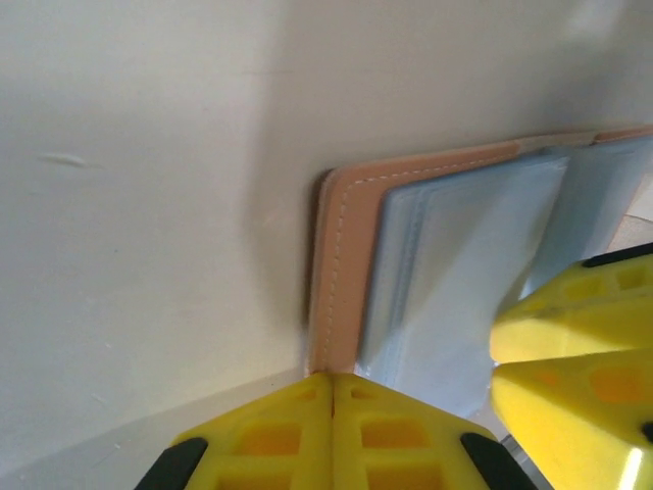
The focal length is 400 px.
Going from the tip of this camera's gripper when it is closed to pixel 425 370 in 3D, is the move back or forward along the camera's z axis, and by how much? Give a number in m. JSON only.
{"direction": "forward", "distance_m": 0.021}

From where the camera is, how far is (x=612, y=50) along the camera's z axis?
0.12 m

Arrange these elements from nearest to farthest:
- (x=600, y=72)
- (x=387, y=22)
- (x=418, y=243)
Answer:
(x=387, y=22) < (x=418, y=243) < (x=600, y=72)

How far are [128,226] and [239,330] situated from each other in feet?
0.10

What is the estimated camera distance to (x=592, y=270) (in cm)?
12.1

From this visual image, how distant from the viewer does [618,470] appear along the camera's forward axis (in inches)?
3.04

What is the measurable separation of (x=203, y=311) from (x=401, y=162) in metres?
0.05

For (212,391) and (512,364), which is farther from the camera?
(512,364)

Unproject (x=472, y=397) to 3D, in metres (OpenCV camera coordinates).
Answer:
(0.054, 0.057, 0.149)

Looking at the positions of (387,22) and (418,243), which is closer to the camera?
(387,22)

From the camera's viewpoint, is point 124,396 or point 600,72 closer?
point 124,396

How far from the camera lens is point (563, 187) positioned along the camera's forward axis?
0.12 metres

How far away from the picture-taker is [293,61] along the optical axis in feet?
0.20

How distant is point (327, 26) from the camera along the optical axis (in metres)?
0.06

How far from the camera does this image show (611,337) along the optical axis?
0.352 feet

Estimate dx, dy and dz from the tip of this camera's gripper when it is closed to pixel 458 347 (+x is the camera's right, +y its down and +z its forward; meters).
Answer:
(0.038, -0.004, 0.027)

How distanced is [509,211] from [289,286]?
0.06m

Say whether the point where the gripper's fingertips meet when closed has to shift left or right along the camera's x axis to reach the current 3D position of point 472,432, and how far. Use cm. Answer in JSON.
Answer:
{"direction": "right", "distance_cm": 2.2}

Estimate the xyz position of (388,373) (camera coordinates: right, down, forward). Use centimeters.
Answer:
(1.6, 3.3, 10.3)

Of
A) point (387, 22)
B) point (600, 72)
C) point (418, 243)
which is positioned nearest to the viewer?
point (387, 22)

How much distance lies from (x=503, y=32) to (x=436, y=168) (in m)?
0.03

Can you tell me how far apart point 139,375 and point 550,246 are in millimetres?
125

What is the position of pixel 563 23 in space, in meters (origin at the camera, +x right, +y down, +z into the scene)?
(0.057, -0.053, 0.096)

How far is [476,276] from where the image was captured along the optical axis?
0.11m

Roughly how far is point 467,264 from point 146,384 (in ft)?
0.26

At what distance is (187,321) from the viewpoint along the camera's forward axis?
6.9 cm

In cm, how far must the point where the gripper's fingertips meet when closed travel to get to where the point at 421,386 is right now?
3.7
